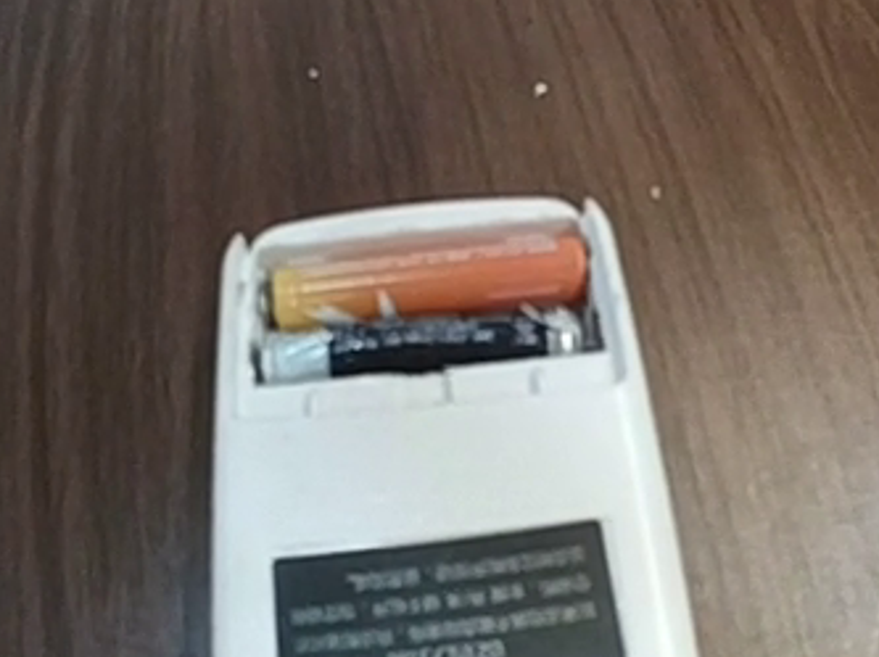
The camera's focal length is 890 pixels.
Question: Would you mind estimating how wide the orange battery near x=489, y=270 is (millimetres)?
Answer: 10

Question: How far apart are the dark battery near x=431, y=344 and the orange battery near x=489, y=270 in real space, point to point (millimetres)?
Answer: 13

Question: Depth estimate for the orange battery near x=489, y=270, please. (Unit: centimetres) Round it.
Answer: 12

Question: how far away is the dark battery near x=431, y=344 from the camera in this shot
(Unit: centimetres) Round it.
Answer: 11

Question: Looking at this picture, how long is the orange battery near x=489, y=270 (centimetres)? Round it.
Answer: 4

